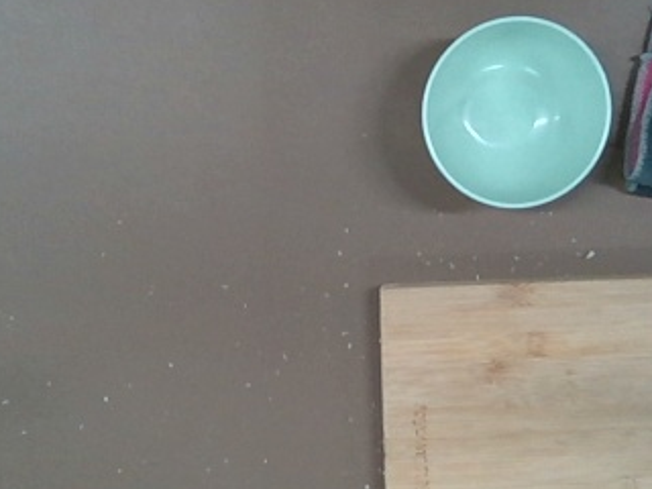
Estimate how far the spot at [506, 141] lies from the spot at [467, 208] in the physical scene. A rough figure will do. -> 5 cm.
depth from camera for the spot at [524, 441]
A rough figure will do. -> 57 cm.
Is the spot at [612, 463] less than 30 cm away from where the picture was taken? Yes or no? -> No.
